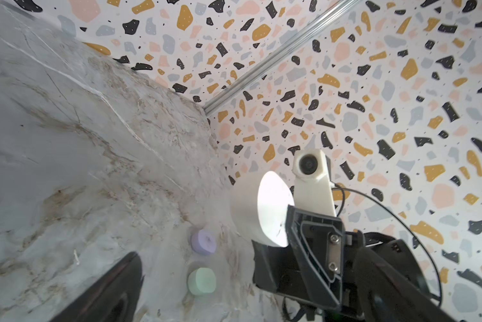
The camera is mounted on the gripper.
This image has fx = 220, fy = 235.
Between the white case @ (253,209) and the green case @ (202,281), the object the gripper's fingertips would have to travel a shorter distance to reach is the white case.
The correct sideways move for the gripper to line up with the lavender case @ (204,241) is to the left.
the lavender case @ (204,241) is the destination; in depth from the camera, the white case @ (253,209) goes farther
